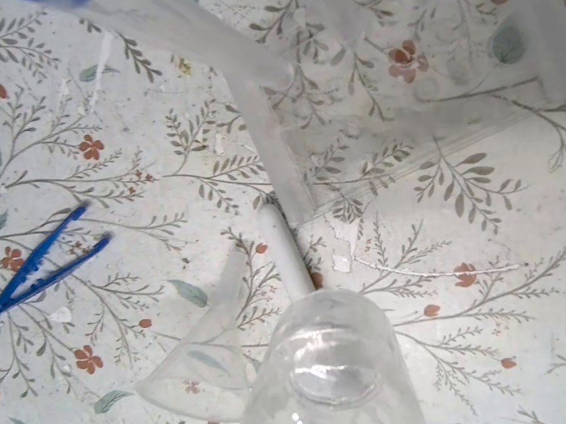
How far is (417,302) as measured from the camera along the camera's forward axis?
227 mm

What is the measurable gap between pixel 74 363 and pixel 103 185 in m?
0.110

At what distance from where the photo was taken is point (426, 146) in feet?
0.704

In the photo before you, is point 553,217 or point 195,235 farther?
point 195,235

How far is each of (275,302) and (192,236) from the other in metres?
0.058

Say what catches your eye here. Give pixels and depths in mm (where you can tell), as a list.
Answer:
- clear vessel (330, 379)
- tube rack (409, 125): 215 mm

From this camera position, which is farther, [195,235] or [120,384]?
[120,384]

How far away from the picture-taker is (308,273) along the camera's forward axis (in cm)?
23.4

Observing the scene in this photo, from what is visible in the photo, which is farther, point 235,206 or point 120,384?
point 120,384

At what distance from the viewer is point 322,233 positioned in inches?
9.31

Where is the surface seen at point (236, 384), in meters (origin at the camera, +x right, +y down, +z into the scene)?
(-0.026, 0.095, 0.261)

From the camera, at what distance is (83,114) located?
265 mm

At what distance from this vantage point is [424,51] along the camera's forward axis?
0.684ft

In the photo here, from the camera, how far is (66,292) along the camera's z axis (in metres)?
0.286

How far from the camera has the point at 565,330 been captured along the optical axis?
0.681ft

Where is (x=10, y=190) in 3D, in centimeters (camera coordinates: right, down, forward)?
(-15.9, -1.2, 28.6)

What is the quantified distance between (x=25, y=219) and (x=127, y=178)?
73 millimetres
